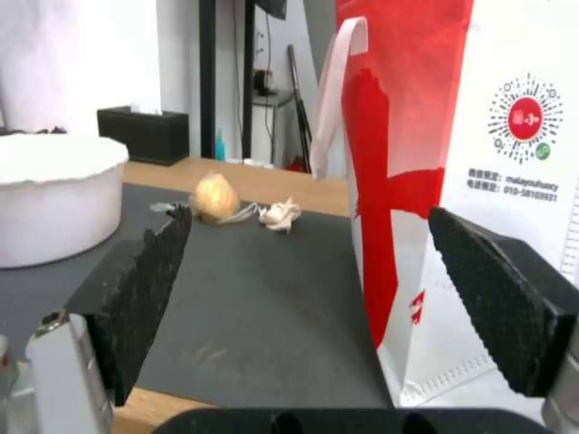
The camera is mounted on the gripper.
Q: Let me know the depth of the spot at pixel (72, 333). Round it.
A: approx. 0.07 m
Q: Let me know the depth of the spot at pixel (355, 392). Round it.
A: approx. 0.28 m
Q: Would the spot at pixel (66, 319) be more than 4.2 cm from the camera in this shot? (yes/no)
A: yes
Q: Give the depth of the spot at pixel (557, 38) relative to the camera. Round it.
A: approx. 0.19 m
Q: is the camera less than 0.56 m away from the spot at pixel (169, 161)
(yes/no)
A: no
